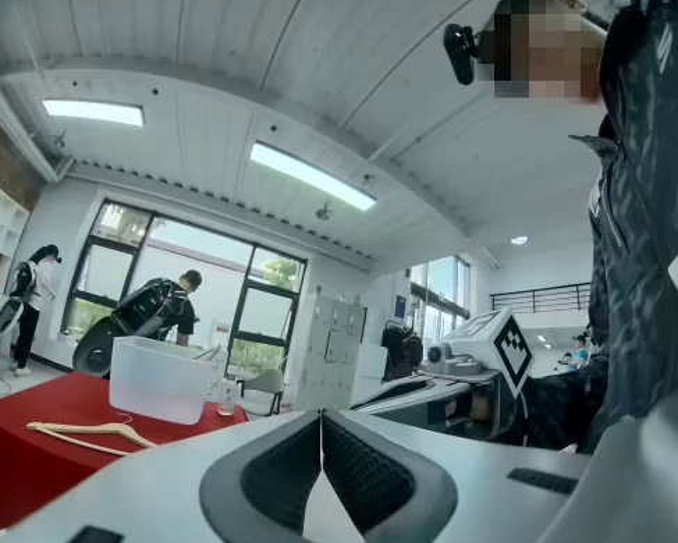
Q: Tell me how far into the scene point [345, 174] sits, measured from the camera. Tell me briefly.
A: Approximately 2.30 metres.
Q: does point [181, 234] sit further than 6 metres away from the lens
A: No.
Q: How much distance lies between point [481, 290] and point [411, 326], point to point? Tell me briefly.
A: Straight line: 4.37 metres.
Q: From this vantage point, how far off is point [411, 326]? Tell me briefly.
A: 4.22 metres or so.
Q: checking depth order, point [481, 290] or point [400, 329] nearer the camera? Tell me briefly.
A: point [400, 329]
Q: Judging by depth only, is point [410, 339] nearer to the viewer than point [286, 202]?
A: No.
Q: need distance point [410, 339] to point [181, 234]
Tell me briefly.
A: Approximately 4.26 metres.
